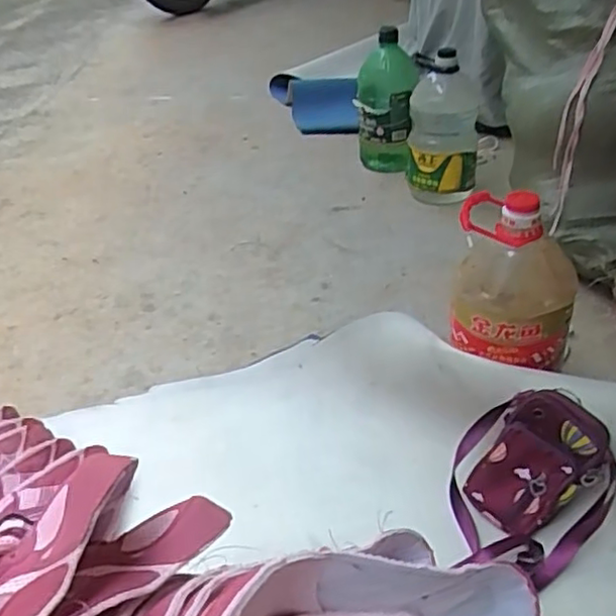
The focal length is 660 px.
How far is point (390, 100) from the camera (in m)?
1.627
